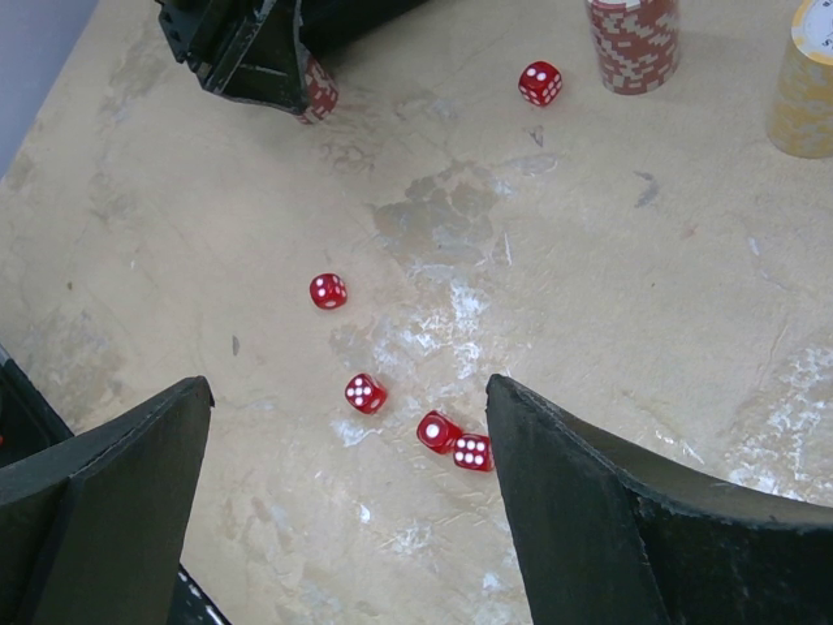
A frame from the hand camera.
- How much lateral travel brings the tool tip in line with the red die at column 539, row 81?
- Right by 110 millimeters
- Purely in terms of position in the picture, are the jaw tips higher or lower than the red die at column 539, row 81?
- Lower
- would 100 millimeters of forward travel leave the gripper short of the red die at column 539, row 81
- Yes
